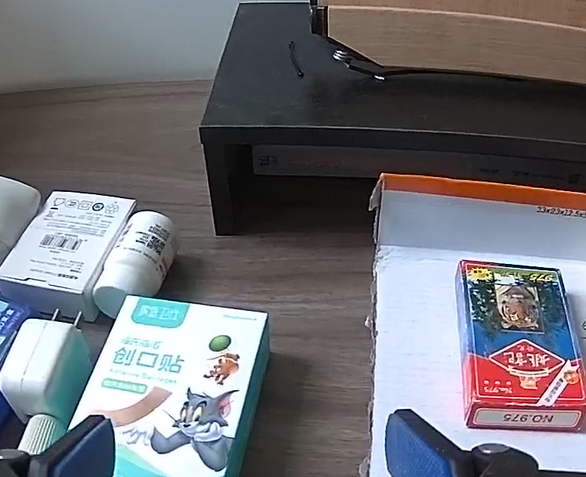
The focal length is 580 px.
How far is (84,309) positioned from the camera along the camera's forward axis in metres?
0.29

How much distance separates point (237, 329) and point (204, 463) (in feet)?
0.22

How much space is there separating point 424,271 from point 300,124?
0.343 feet

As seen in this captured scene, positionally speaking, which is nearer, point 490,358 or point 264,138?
point 490,358

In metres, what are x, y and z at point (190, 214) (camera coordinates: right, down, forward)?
(-0.064, -0.015, 0.360)

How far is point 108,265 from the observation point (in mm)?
289

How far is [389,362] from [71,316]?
0.540 feet

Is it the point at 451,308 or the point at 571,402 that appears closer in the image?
the point at 571,402

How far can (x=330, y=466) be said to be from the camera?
0.24 m

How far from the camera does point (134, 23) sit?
0.47 meters

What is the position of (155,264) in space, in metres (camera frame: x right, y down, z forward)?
(-0.071, 0.013, 0.294)

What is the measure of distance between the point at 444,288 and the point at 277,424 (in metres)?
0.12

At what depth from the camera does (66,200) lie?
0.33m

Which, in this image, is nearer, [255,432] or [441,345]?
[255,432]

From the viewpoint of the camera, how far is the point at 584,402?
0.23m

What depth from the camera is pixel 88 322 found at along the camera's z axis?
0.966 ft

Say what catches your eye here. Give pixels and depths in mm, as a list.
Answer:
- red card pack [519,344]: 256 mm
- black riser [479,124]: 299 mm

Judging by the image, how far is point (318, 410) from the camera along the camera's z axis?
0.26 meters
